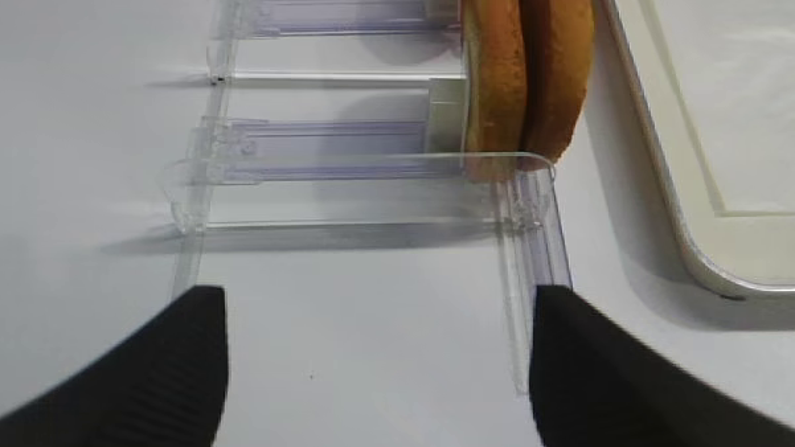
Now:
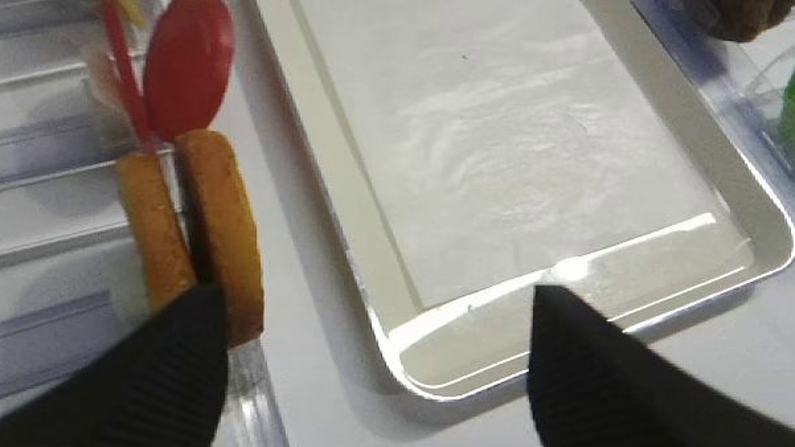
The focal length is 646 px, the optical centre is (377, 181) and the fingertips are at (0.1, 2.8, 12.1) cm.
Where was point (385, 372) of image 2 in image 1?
[683, 246]
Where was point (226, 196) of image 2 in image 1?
out of view
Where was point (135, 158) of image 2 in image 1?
out of view
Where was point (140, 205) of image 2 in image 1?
out of view
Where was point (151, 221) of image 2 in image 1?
[498, 4]
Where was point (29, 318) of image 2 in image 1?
[347, 128]
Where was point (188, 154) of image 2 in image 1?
out of view
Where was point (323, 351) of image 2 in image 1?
[606, 221]
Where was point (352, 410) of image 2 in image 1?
[630, 284]
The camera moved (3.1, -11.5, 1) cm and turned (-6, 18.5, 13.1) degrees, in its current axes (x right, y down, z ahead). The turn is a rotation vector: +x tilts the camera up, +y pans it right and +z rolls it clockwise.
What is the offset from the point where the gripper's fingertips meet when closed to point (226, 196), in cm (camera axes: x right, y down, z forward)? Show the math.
Same point in image 1: out of view, so can't triangulate
Depth ≈ 24.9 cm
Right of the camera = (x − centre x) × depth / focal length = (226 − 377) × 24.9 / 646 = -5.8 cm
Down from the camera = (y − centre y) × depth / focal length = (196 − 181) × 24.9 / 646 = 0.6 cm
Offset = (right, down, depth) − fingertips = (-5.8, 0.6, 24.9) − (0.1, 2.8, 12.1) = (-5.9, -2.2, 12.8) cm
Between the fingers? no
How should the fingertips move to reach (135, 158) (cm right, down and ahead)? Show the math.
Same point in image 1: out of view, so can't triangulate
Depth ≈ 27.1 cm
Right of the camera = (x − centre x) × depth / focal length = (135 − 377) × 27.1 / 646 = -10.2 cm
Down from the camera = (y − centre y) × depth / focal length = (158 − 181) × 27.1 / 646 = -1.0 cm
Offset = (right, down, depth) − fingertips = (-10.2, -1.0, 27.1) − (0.1, 2.8, 12.1) = (-10.3, -3.8, 15.0) cm
Between the fingers? no
